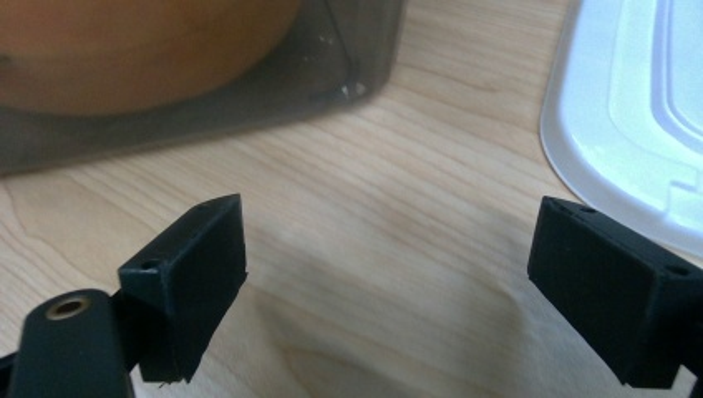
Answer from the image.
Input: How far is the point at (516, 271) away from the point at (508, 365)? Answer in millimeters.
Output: About 28 mm
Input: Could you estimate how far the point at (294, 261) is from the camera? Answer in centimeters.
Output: About 11.4 cm
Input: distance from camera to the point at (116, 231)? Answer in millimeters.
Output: About 120 mm
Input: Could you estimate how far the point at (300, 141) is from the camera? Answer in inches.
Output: About 5.5 in
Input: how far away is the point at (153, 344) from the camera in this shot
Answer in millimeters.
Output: About 60 mm
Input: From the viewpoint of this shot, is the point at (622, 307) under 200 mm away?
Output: Yes
